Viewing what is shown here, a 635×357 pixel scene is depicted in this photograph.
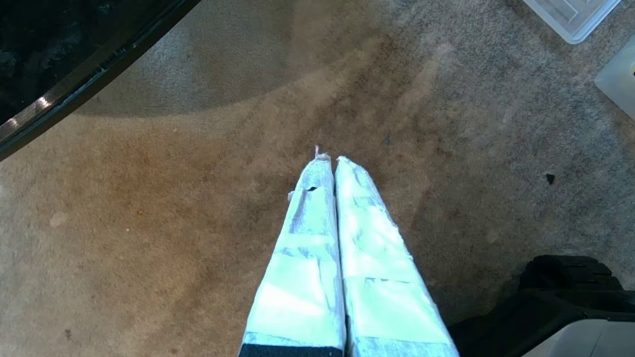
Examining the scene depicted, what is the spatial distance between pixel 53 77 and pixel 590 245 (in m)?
0.69

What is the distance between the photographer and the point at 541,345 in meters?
0.35

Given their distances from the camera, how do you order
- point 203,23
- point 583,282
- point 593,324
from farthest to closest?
point 203,23
point 583,282
point 593,324

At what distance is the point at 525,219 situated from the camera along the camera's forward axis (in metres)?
0.60

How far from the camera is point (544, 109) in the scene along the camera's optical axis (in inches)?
23.41

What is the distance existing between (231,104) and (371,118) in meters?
0.20

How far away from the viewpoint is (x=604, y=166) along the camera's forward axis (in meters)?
0.60

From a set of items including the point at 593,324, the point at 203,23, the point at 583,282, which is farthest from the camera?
the point at 203,23

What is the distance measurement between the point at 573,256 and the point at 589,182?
4.91 inches

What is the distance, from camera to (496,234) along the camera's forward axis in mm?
603

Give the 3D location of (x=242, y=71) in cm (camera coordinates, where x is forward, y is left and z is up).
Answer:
(57.6, 10.7, 14.9)

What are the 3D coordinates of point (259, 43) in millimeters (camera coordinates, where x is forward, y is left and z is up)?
(575, 82, 187)

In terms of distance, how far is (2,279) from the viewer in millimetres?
583

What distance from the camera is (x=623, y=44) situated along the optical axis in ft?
1.95

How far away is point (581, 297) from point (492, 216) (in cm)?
21.6

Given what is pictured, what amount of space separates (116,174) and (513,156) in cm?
56.6

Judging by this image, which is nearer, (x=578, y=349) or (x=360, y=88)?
(x=578, y=349)

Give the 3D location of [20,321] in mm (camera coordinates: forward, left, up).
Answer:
(591, 454, -218)

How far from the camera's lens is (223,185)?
58.4 centimetres

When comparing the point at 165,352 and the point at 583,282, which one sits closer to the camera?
the point at 583,282

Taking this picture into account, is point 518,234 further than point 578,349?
Yes

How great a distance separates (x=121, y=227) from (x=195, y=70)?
0.822ft

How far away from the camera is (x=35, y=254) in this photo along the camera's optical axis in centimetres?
58.1
